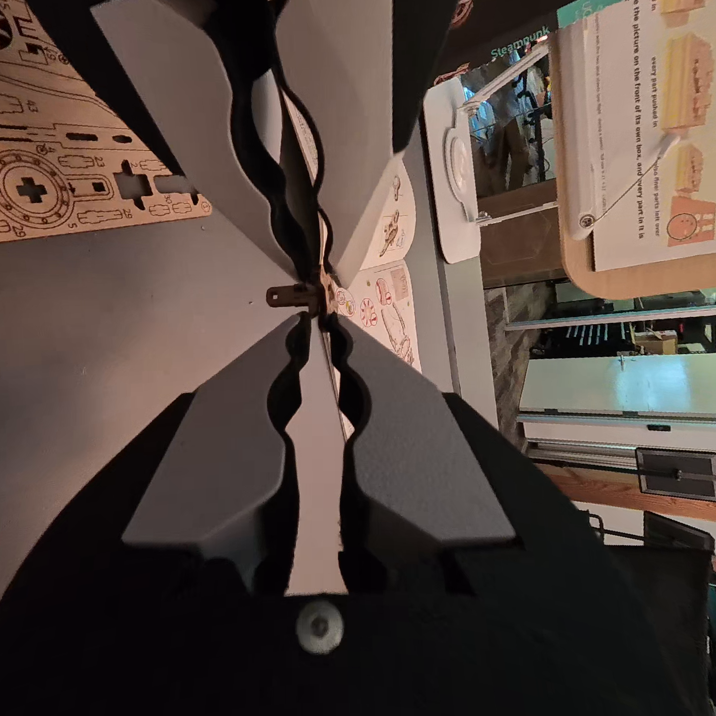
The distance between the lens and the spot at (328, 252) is 5.3 inches.
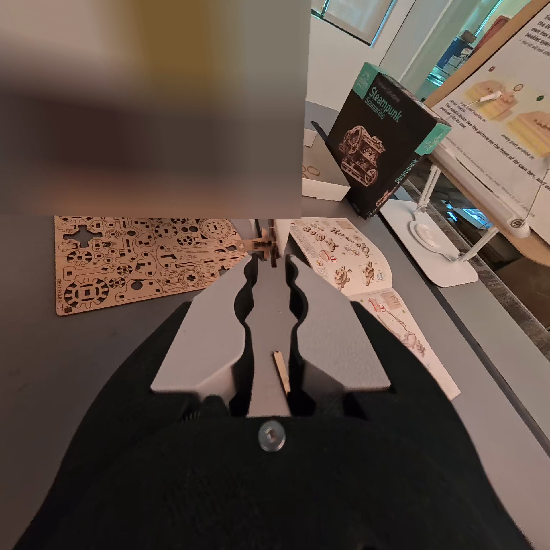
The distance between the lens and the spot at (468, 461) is 2.0 inches.
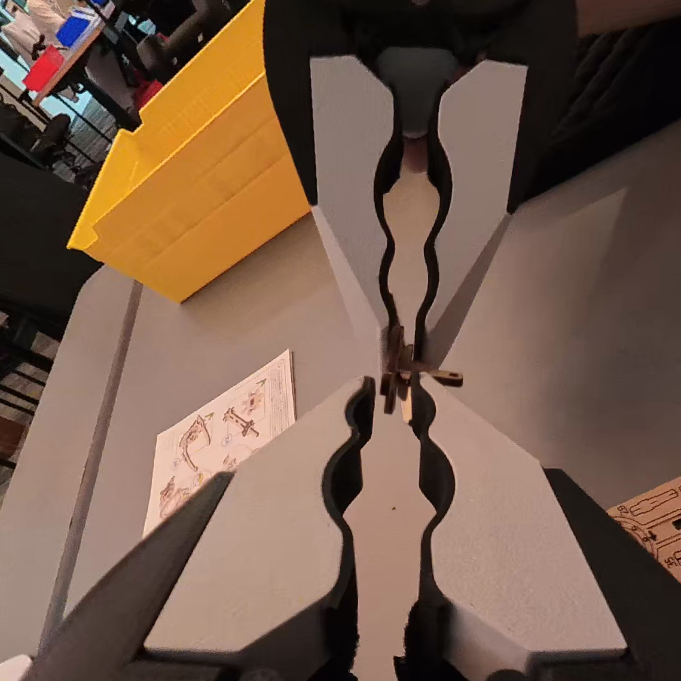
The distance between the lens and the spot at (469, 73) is 6.1 inches.
